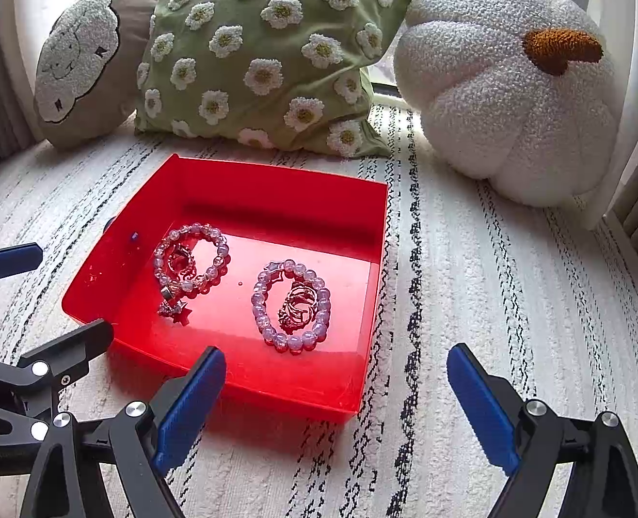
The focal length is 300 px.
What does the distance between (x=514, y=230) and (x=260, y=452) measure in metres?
0.325

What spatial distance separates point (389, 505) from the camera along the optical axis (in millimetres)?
131

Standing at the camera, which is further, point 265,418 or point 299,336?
point 299,336

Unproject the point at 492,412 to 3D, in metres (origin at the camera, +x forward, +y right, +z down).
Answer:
(0.066, 0.049, 0.044)

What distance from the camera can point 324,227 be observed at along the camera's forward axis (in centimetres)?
26.4

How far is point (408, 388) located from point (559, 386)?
0.142 metres

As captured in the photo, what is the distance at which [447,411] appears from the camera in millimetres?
170

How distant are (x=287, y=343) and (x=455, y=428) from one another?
5.11 inches

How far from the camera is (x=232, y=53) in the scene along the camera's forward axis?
0.907 ft

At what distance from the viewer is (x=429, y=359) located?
0.195m

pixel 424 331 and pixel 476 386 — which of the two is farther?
pixel 424 331

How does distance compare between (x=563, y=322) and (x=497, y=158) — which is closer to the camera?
(x=563, y=322)

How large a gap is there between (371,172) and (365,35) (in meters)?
0.174

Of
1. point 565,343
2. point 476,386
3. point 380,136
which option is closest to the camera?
point 476,386

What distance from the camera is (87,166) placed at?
350 millimetres

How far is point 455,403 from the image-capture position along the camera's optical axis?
6.80 inches

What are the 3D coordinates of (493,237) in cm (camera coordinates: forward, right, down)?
(27.4, 18.3, -2.3)

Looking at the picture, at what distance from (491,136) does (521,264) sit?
0.138 m

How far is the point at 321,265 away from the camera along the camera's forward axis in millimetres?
241

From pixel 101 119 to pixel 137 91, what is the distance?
87 mm

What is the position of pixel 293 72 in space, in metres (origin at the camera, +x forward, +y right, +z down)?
(0.283, -0.031, -0.206)

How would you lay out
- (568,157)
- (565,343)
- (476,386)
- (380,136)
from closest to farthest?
(476,386)
(565,343)
(568,157)
(380,136)

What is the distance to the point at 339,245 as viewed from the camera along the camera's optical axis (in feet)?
0.837
